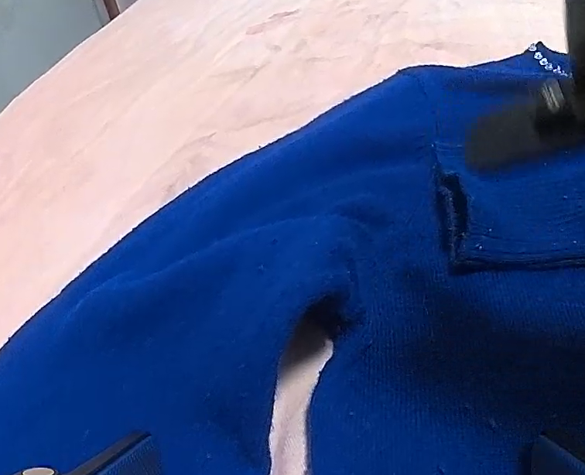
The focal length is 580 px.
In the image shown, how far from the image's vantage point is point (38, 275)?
26.5 centimetres

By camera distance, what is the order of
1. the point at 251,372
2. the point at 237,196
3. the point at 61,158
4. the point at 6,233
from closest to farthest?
1. the point at 251,372
2. the point at 237,196
3. the point at 6,233
4. the point at 61,158

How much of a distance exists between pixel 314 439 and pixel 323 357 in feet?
0.107

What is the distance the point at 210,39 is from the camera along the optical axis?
45.8 centimetres

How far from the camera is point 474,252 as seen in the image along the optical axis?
0.199m

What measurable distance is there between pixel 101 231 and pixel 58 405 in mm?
106

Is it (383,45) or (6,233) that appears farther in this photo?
(383,45)

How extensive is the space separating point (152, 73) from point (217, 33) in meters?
0.074

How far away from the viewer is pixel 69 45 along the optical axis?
49.50 inches

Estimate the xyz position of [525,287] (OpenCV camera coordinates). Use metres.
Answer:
(0.078, 0.016, 0.184)

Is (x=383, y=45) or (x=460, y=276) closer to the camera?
(x=460, y=276)

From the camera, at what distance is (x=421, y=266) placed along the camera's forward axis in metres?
0.205

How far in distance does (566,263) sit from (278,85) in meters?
0.227

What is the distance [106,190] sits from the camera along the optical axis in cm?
30.8

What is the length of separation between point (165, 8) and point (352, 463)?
1.806 feet

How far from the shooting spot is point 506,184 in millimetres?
221

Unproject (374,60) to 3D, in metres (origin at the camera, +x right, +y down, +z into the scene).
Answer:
(0.050, -0.114, 0.357)

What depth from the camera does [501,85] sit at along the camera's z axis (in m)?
0.283

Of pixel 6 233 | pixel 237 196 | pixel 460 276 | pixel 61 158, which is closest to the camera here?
pixel 460 276

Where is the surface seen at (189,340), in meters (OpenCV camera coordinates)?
(-0.035, 0.034, 0.192)

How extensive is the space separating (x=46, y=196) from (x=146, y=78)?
0.144 metres

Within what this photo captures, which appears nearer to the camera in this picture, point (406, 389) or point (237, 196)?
point (406, 389)

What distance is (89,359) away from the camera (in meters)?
0.205
